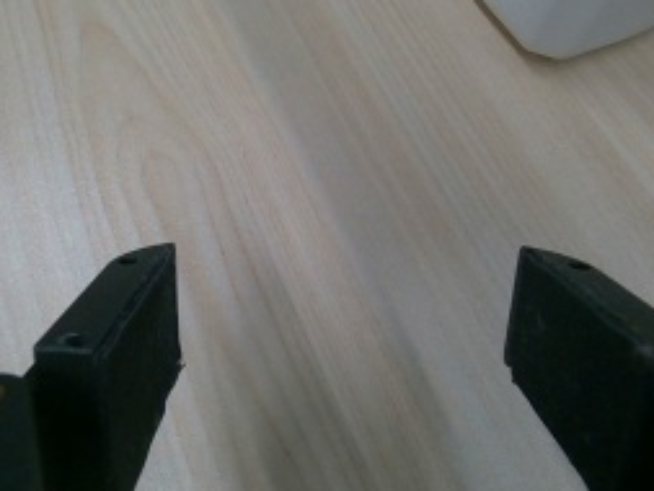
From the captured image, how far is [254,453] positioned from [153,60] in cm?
11.3

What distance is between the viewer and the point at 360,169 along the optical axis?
0.154 metres

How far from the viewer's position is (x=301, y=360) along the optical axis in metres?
0.137

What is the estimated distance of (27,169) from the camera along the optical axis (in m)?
0.149

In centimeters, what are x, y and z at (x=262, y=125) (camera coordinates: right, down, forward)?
(-1.8, -3.4, 15.7)

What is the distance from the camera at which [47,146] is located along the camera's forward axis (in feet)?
0.497

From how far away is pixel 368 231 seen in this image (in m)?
0.149

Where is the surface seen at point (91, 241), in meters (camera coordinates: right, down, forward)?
(-0.062, -0.001, 0.144)

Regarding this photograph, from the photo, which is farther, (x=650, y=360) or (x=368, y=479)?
(x=368, y=479)

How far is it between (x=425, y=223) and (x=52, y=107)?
0.360 feet

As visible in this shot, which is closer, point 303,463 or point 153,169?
point 303,463

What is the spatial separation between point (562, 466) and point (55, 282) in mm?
130

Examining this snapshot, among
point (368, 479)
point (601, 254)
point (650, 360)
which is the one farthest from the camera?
point (601, 254)

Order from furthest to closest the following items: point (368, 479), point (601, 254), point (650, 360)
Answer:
1. point (601, 254)
2. point (368, 479)
3. point (650, 360)

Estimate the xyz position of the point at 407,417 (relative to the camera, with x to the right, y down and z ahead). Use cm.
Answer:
(1.9, 4.1, 13.4)

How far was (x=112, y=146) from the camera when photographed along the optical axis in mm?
153

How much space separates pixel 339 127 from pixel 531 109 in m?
0.055

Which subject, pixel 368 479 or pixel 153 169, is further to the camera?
pixel 153 169

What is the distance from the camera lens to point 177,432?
0.130 meters

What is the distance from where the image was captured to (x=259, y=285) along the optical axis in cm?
14.3

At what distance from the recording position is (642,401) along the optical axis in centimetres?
7.0

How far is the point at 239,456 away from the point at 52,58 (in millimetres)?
125
